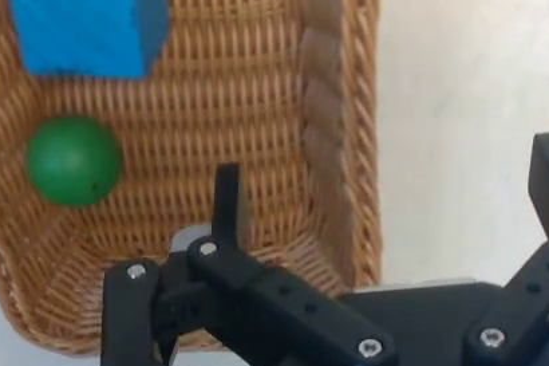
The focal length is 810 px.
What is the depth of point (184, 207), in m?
0.429
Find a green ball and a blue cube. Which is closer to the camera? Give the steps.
Green ball: pixel (74, 153), depth ≈ 37.6 cm
Blue cube: pixel (91, 7), depth ≈ 31.3 cm
Compare the depths: 31.3 < 37.6
Answer: blue cube
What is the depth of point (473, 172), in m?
0.427
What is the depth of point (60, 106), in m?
0.400
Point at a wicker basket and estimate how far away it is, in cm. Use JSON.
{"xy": [261, 83], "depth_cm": 38.6}
